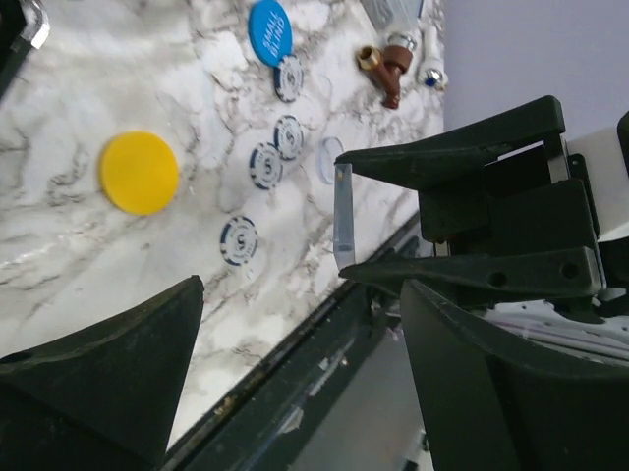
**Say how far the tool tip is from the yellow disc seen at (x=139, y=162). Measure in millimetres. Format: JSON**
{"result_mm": 142}

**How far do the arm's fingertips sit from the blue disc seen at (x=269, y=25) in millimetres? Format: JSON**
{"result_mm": 248}

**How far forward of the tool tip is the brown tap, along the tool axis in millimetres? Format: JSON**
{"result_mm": 389}

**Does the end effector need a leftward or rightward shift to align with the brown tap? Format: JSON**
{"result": "right"}

